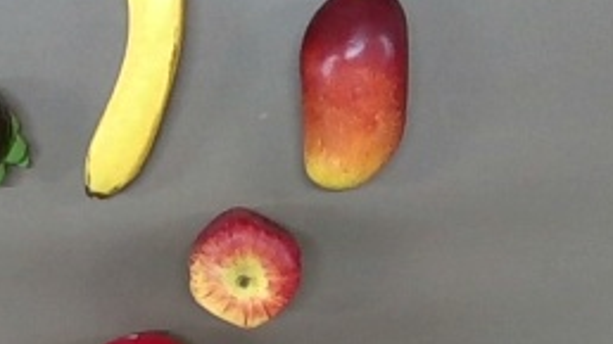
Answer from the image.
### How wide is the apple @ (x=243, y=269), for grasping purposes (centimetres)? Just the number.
6.7

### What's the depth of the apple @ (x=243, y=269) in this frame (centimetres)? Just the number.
54.1

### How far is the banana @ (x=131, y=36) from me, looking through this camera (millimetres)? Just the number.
547

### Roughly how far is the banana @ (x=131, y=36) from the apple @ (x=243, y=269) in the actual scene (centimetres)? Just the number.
15.2

